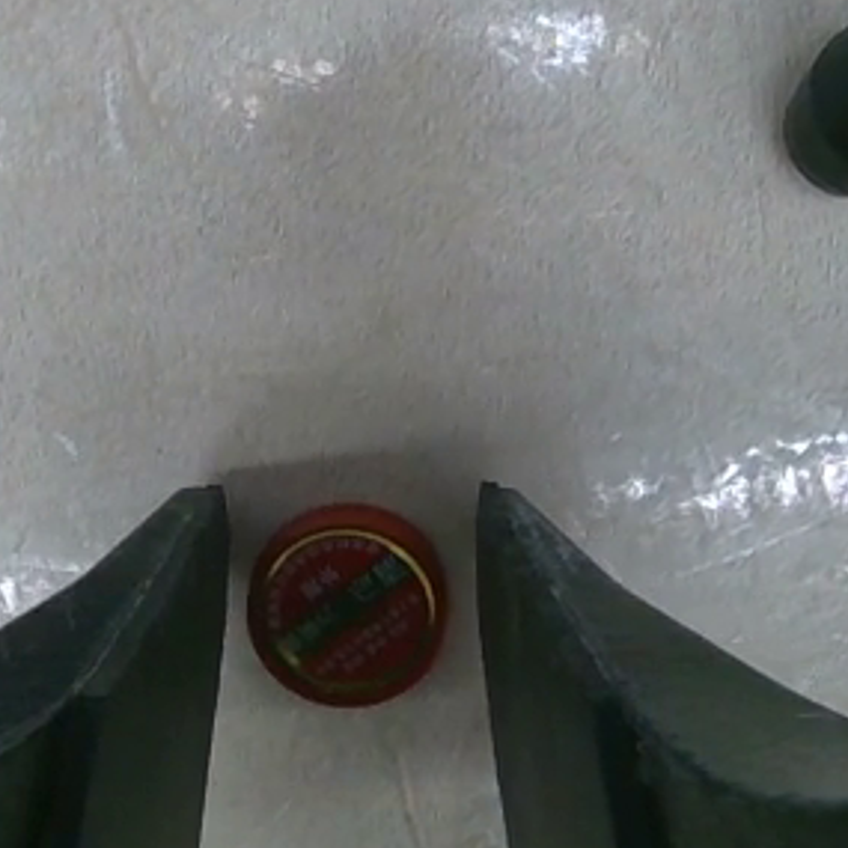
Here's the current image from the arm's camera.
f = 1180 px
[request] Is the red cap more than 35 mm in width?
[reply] nope
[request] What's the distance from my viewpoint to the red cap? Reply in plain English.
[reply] From where the picture was taken, the red cap is about 147 mm away.
